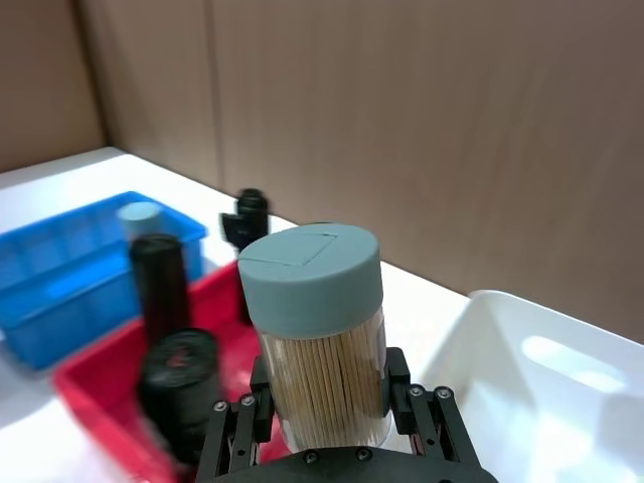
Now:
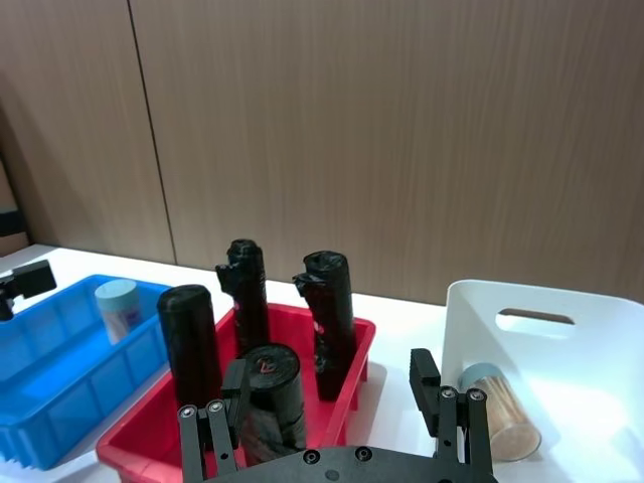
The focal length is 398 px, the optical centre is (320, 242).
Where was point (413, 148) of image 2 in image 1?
[484, 114]
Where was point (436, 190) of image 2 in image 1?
[502, 171]
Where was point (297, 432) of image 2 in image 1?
[210, 430]
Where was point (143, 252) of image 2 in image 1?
[194, 173]
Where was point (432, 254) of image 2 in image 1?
[480, 243]
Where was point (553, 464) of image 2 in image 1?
out of view
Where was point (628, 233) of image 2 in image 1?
out of view
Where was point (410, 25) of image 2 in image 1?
out of view
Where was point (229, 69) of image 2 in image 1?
out of view
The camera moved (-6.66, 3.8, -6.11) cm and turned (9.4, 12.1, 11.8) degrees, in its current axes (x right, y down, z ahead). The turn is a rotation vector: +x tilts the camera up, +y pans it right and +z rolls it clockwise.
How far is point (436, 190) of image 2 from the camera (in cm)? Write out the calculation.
In image 1: (502, 171)
Lens distortion: small
With the camera's turn undone = (502, 171) rotated by (-9.4, -12.1, -11.8) degrees = (396, 215)
Disparity in x = 396 − 436 = -40 px
Pixels from centre = 396 − 320 = 76 px
Depth = (focal length × move right − pixels from centre × move ahead) ÷ disparity = (398 × (-6.66) − 76 × (-6.11)) ÷ (-40) = (-2650.68 − (-464.36)) ÷ (-40) = -2186.32 ÷ (-40) = 54.7 cm
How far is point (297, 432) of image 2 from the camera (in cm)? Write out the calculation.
In image 1: (210, 430)
Lens distortion: small
With the camera's turn undone = (210, 430) rotated by (-9.4, -12.1, -11.8) degrees = (153, 570)
Disparity in x = 153 − 297 = -144 px
Pixels from centre = 153 − 320 = -167 px
Depth = (focal length × move right − pixels from centre × move ahead) ÷ disparity = (398 × (-6.66) − (-167) × (-6.11)) ÷ (-144) = (-2650.68 − 1020.37) ÷ (-144) = -3671.05 ÷ (-144) = 25.5 cm
